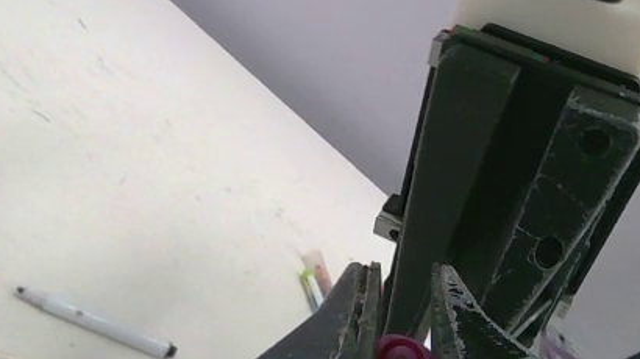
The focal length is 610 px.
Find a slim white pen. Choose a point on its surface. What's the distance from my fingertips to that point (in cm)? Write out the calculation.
Where the fingertips would meet: pixel (407, 278), depth ≈ 14.9 cm
Slim white pen: pixel (47, 303), depth ≈ 31.1 cm
Ahead = object depth - fingertip depth = 31.1 - 14.9 = 16.2 cm
Right of the fingertips ≈ -18.4 cm
Down from the fingertips ≈ 3.3 cm
Straight-line distance = √(ahead² + right² + down²) = √(16.2² + (-18.4)² + 3.3²) = 24.7 cm
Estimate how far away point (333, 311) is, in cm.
10.8
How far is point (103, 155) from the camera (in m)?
0.427
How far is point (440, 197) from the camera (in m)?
0.173
